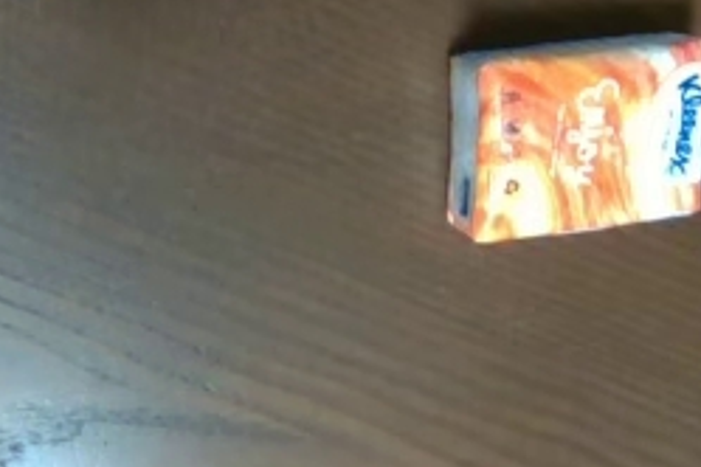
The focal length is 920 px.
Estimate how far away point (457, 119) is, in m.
0.271
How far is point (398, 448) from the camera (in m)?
0.313
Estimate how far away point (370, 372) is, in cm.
30.3
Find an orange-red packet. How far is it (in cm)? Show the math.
Pixel: (586, 113)
Endpoints: (575, 43), (593, 228)
Size in the image = sqrt((593 - 575)^2 + (228 - 43)^2) = 186 px
True size ≈ 5.4 cm
Distance from the camera = focal length * true size / size in the image = 920 * 5.4 / 186 = 26.7 cm
